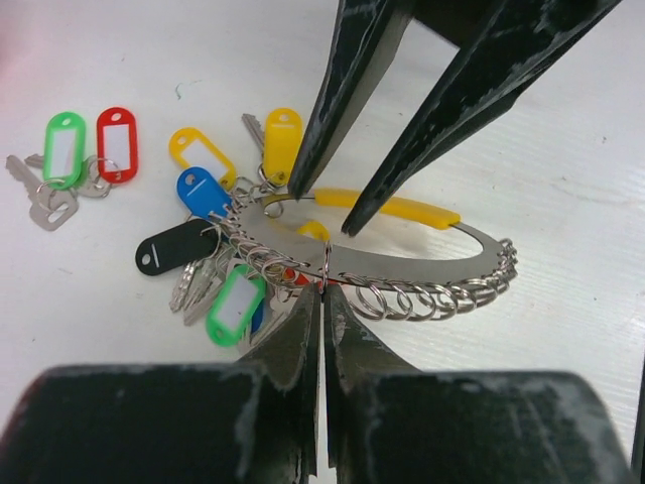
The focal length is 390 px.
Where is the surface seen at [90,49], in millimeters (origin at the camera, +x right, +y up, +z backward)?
(-148, 119, -241)

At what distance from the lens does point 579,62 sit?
0.254m

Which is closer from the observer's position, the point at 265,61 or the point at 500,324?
the point at 500,324

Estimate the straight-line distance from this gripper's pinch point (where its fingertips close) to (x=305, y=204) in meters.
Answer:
0.088

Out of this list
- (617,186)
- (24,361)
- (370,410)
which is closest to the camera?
(370,410)

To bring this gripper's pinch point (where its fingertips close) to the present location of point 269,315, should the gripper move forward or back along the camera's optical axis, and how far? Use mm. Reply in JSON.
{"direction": "forward", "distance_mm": 64}

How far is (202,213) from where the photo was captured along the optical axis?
0.215 m

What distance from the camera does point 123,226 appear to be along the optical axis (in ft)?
0.723

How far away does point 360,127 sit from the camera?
0.238 metres

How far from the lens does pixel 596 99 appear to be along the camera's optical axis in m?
0.249

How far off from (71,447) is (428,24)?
0.153m

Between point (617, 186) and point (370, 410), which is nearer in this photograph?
point (370, 410)

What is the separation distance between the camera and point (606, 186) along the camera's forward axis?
238 millimetres

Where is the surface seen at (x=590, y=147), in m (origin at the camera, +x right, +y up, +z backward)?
(0.163, 0.058, -0.242)

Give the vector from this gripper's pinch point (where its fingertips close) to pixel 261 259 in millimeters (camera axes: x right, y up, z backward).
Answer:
(-24, 12, -8)

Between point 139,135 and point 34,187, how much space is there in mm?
65

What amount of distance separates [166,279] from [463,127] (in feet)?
0.555

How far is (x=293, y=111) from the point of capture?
237mm

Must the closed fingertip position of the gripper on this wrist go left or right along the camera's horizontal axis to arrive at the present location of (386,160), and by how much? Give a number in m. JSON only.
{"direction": "right", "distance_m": 0.018}

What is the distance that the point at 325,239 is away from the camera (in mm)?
217

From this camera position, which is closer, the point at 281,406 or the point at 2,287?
the point at 281,406

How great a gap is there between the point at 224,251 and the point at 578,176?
0.217 meters

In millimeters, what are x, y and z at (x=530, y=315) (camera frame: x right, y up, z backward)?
(114, -42, -220)

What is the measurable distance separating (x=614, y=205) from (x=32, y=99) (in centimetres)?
35.6

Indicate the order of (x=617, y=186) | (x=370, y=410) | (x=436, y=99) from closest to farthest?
(x=370, y=410), (x=436, y=99), (x=617, y=186)

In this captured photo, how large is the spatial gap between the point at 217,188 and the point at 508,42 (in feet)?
0.549

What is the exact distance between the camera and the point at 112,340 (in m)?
0.208
